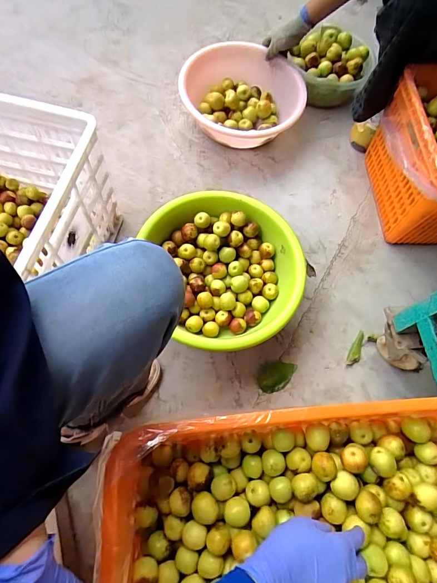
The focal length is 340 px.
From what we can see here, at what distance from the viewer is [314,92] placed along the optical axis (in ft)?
3.471

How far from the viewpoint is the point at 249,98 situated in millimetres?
1055

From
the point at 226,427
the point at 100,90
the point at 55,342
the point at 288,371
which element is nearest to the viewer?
the point at 55,342

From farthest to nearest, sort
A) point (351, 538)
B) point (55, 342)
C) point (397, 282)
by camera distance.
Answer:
1. point (397, 282)
2. point (351, 538)
3. point (55, 342)

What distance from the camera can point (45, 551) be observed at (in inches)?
9.80

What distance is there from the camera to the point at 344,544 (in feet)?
1.151

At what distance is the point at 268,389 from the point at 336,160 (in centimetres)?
70.2

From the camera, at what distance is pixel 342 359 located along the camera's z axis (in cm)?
76.7

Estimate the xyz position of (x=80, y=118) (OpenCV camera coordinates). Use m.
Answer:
(-0.243, -0.304, 0.594)

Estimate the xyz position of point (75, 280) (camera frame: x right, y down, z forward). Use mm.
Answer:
(-133, -11, 316)

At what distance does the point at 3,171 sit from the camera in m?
0.776

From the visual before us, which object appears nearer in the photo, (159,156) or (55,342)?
(55,342)

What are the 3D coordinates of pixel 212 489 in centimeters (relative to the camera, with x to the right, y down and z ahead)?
(-0.8, 27.6, 47.2)

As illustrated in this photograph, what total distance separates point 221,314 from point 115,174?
1.555 feet

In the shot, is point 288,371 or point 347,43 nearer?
point 288,371

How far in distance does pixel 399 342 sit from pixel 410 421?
0.665 ft

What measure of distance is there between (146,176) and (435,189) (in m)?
0.680

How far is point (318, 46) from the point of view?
42.00 inches

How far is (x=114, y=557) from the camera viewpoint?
374 millimetres

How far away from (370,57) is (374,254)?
0.657 m

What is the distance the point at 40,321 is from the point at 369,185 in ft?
3.125

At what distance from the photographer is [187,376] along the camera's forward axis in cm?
72.4

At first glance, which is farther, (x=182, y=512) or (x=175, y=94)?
(x=175, y=94)
